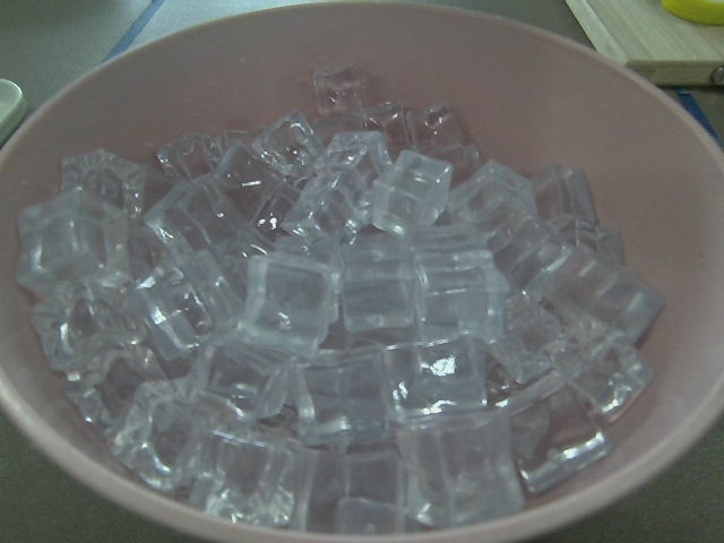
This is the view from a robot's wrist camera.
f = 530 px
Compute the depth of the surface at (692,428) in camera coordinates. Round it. 10 cm or so.
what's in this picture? a big pink bowl full of clear cubes that look like ice, sitting on a grey surface with part of a wooden board and something yellow in the top right corner.
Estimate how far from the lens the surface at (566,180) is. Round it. It's roughly 19 cm from the lens.
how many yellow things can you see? there's one yellow thing.
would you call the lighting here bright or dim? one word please dim
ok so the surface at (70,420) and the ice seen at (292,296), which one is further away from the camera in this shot That's the ice seen at (292,296).
